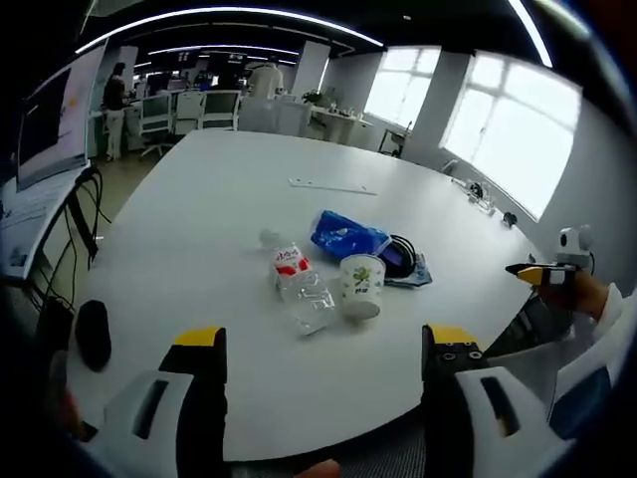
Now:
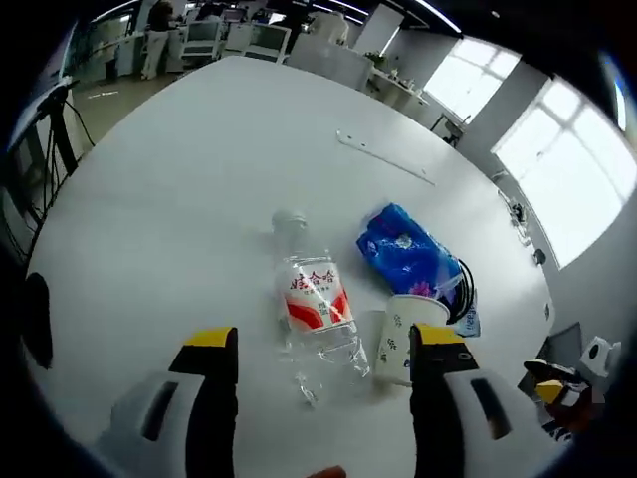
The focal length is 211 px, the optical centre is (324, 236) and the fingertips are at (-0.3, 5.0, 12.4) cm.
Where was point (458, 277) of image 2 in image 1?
[387, 241]
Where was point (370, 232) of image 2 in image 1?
[319, 232]
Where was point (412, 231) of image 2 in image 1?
[345, 223]
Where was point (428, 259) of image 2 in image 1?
[364, 239]
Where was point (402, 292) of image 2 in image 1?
[346, 257]
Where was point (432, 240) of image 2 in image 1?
[362, 226]
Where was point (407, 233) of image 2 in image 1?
[344, 226]
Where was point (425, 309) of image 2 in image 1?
[362, 261]
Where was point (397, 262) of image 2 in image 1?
[342, 245]
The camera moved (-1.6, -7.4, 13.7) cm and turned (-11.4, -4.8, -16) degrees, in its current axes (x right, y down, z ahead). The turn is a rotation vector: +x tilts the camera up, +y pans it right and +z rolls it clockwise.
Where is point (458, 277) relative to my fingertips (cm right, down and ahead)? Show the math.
In image 1: (387, 241)
Lens distortion: too large to triangulate
Depth ≈ 21.2 cm
Right of the camera ≈ 16.0 cm
Down from the camera ≈ 4.9 cm
From the fingertips = (right, down, depth) - fingertips = (16.0, 4.9, 21.2) - (-0.3, 5.0, 12.4) = (16.3, -0.1, 8.8) cm
If I closed now, would that point be between the fingertips? no
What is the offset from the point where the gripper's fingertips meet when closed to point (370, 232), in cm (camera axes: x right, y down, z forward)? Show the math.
In image 1: (319, 232)
Lens distortion: small
With the camera's turn undone = (319, 232) rotated by (11.4, 4.8, 16) degrees = (344, 191)
Parallax in y = 191 - 232 = -41 px
Pixels from centre = 191 - 236 = -45 px
Depth = (focal length × move down - pixels from centre × move ahead) / parallax = (211 × (-7.4) - (-45) × 13.7) / (-41) = (-1561.4 - (-616.5)) / (-41) = -944.9 / (-41) = 23.0 cm
Right of the camera = (x - centre x) × depth / focal length = (370 - 324) × 23.0 / 211 = 5.0 cm
Down from the camera = (y - centre y) × depth / focal length = (232 - 236) × 23.0 / 211 = -0.4 cm
From the fingertips = (right, down, depth) - fingertips = (5.0, -0.4, 23.0) - (-0.3, 5.0, 12.4) = (5.3, -5.4, 10.6) cm
If I closed now, would that point be between the fingertips? no
